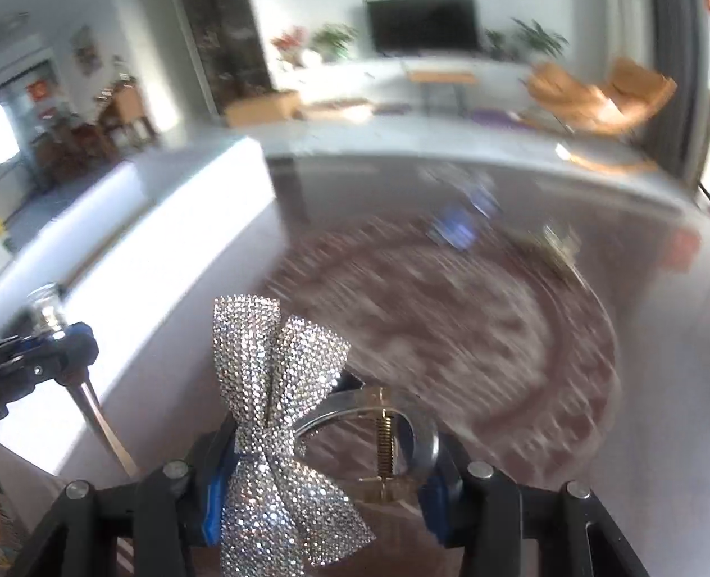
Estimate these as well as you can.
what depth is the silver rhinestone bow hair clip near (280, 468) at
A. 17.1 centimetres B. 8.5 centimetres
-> B
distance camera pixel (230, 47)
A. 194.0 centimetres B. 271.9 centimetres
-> B
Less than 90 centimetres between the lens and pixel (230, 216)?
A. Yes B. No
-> A
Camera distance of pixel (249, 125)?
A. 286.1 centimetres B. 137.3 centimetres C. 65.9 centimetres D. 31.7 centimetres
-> A
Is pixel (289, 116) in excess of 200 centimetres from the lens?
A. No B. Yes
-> B
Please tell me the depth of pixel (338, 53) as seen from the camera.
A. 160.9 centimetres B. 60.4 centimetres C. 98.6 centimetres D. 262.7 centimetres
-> D
